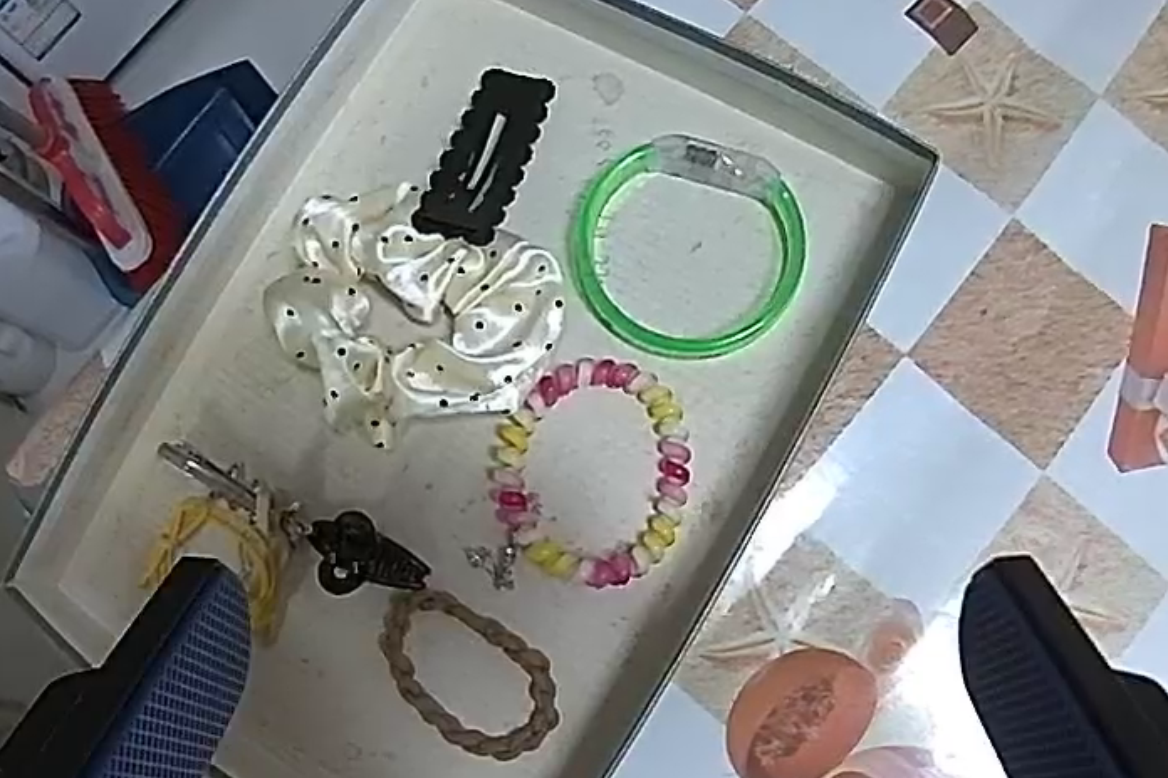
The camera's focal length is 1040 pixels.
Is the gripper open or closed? It's open.
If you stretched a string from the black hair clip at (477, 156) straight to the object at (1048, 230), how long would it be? 0.206 m.
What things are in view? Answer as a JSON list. ["shallow box", "black rectangular hair clip", "polka-dot scrunchie", "green bracelet", "beaded bracelet", "brown braided band", "small black claw clip", "yellow bands", "red brush", "blue dustpan", "checkered patterned surface", "gripper fingers"]
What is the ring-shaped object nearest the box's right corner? It is a translucent green bracelet with a clear section.
